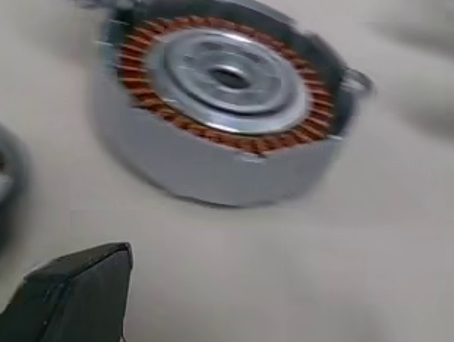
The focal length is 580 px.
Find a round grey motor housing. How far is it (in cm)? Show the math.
Position in the image: (226, 104)
Opposite edges: (103, 38), (333, 159)
Size in the image = √((333 − 103)² + (159 − 38)²) = 260 px
True size ≈ 7.9 cm
Distance = focal length × true size / size in the image = 580 × 7.9 / 260 = 17.6 cm
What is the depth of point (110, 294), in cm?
9.0
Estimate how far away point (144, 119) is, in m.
0.155
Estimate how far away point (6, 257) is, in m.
0.139
